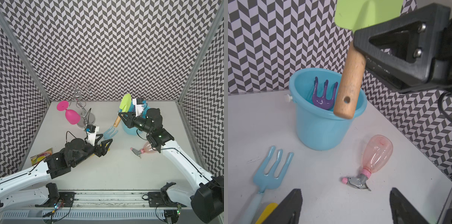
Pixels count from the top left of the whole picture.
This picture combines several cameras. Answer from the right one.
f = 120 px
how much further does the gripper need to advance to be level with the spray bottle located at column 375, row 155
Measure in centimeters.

24.5 cm

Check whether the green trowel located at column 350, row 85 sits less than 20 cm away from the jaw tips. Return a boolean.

true

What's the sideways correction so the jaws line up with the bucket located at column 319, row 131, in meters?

left 0.048 m

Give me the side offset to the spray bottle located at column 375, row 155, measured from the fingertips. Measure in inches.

right 4.9 in

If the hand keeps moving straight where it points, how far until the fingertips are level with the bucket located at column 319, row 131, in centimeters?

23.4 cm

